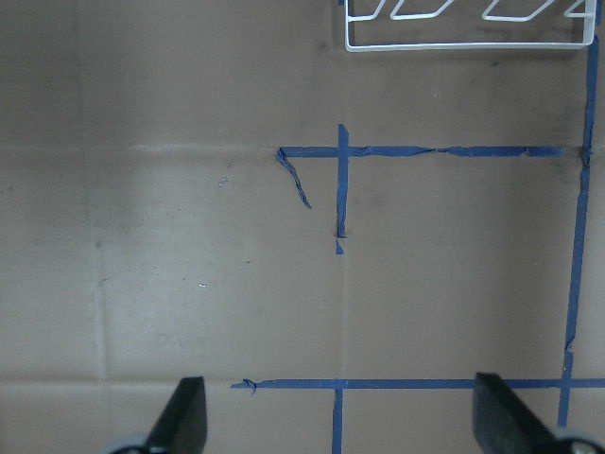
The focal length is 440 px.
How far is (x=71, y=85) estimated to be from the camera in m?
0.42

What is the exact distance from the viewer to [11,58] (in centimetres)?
41.6

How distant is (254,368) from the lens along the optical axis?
458 mm

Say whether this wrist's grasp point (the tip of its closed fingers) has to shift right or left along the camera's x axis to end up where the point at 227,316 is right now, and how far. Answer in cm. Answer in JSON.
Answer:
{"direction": "left", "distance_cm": 9.1}

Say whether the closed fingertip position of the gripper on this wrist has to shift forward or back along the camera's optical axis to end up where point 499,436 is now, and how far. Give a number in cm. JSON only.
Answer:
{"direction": "back", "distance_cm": 3.4}

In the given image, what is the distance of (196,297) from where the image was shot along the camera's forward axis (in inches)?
17.65

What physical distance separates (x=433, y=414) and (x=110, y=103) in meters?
0.45

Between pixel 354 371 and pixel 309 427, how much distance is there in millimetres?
78

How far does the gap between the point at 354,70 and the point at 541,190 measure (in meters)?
0.22

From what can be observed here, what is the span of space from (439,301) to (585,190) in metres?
0.18

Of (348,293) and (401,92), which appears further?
(348,293)

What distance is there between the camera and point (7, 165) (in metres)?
0.43

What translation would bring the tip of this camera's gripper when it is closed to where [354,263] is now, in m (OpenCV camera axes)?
(0.038, -0.021, 0.283)

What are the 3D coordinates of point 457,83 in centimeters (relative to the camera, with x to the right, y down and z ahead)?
(14.5, -13.7, 41.9)

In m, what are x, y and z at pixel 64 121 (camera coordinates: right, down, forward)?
(-0.232, -0.102, 0.424)

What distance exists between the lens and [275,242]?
44.0 centimetres

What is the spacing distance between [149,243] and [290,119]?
0.19 metres

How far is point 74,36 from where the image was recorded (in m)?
0.41

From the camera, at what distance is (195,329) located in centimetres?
45.3

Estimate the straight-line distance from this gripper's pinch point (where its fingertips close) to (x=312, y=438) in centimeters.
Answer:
35.2

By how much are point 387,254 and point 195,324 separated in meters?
0.21

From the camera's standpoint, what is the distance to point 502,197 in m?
0.43

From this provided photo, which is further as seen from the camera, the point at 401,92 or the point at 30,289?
the point at 30,289

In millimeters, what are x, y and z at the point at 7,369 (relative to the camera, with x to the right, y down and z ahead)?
(-313, 150, 460)

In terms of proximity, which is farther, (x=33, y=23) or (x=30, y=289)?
(x=30, y=289)
